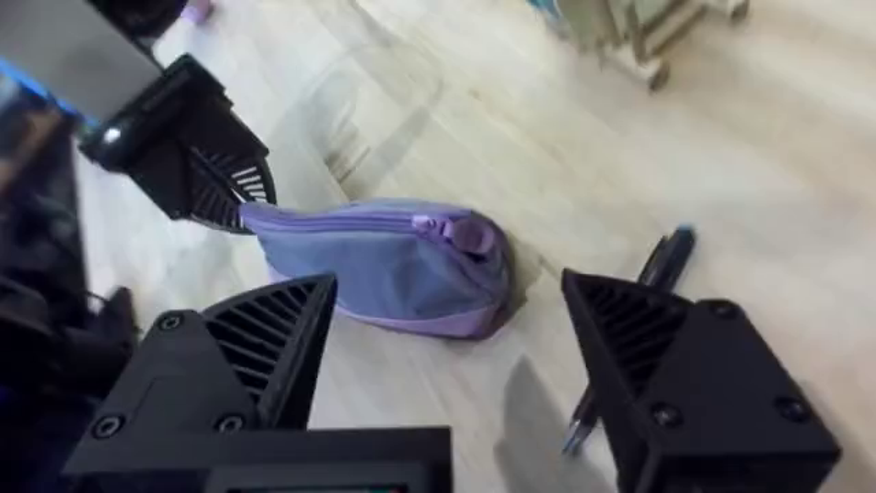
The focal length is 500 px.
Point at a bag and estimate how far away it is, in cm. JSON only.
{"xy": [415, 254], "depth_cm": 28.5}
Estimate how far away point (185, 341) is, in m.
0.133
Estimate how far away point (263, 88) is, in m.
0.614
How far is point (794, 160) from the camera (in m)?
0.281
